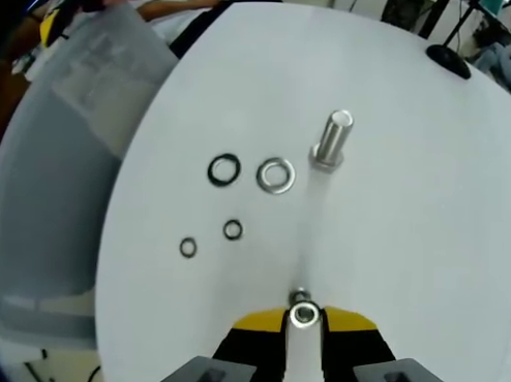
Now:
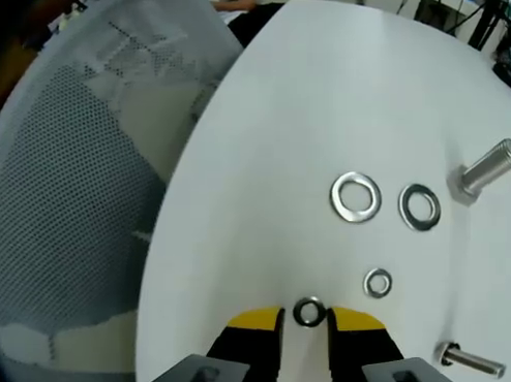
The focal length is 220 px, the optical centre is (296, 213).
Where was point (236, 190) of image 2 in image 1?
[155, 171]
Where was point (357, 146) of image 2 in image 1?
[234, 134]
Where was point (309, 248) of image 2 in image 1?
[191, 205]
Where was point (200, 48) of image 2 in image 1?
[143, 67]
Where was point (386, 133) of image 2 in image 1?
[260, 122]
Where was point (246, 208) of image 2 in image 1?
[159, 182]
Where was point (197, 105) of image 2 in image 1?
[141, 112]
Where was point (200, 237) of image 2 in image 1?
[134, 203]
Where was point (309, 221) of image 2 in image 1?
[193, 188]
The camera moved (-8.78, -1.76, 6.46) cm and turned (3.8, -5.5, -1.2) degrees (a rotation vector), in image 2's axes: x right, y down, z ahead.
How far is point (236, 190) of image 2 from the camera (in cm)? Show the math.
Match in image 1: (155, 171)
Lens distortion: too large to triangulate
Estimated depth ≈ 14.7 cm
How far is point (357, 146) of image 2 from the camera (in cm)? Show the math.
Match in image 1: (234, 134)
Lens distortion: too large to triangulate
Estimated depth ≈ 15.6 cm
